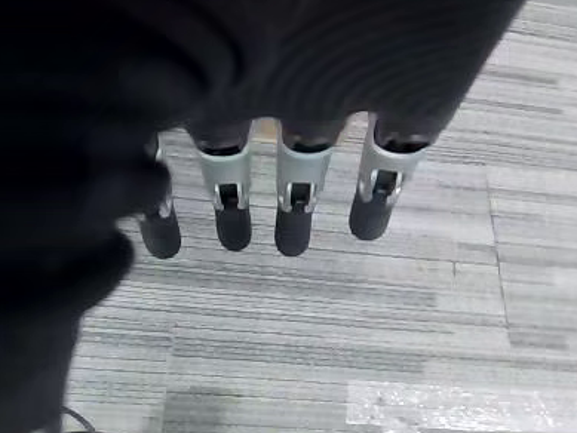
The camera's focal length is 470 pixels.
How much farther from the camera is pixel 516,194 than pixel 171,326?
Answer: Around 20.1 cm
How far back from the lens is pixel 519,358?
Answer: Around 66.5 cm
what is distance of pixel 31,344 to the camera
Answer: Around 6.9 cm
How much distance lies between pixel 519,358 and pixel 171,326, point to point?
Answer: Around 47.8 cm
